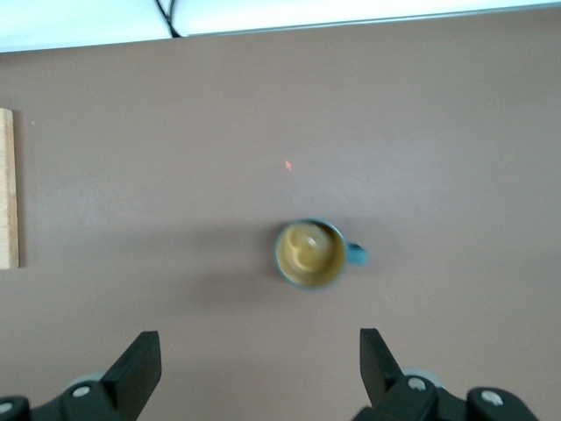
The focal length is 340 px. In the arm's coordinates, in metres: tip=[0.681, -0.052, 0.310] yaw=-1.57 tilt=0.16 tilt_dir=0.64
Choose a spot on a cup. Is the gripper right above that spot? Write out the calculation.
Cup: at (312, 250)
Going straight down, the gripper lands at: (294, 258)
Offset right in the image ≈ 0.025 m
Offset up in the image ≈ 0.010 m
Image right, in the arm's axes = (cos(yaw), sin(yaw)) = (cos(-1.57), sin(-1.57)) = (0.001, -1.000)
Image up, in the arm's axes = (-sin(yaw), cos(yaw)) = (1.000, 0.001)
Move = offset right × image right + offset up × image up = 0.025 × (0.001, -1.000) + 0.010 × (1.000, 0.001) = (0.010, -0.025) m
Goal = tip + move = (0.681, -0.052) + (0.010, -0.025) = (0.691, -0.077) m
Length of the move = √(0.010² + (-0.025)²) = 0.027 m
Lined up (within 0.02 m)? 0.027 ≥ 0.02, so no
